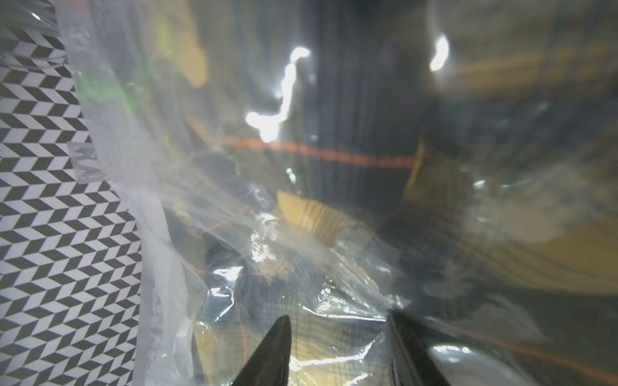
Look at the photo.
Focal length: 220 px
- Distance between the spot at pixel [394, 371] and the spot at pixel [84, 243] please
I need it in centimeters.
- Roughly 64.7 centimeters.
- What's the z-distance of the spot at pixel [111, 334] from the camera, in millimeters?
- Approximately 526 millimeters.
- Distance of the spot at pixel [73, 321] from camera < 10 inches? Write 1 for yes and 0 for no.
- 0
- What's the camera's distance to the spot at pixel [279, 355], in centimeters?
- About 7.8 centimeters from the camera.
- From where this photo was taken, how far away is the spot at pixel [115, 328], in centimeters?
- Depth: 53.0 centimeters.
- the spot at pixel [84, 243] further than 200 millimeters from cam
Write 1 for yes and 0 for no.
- 1
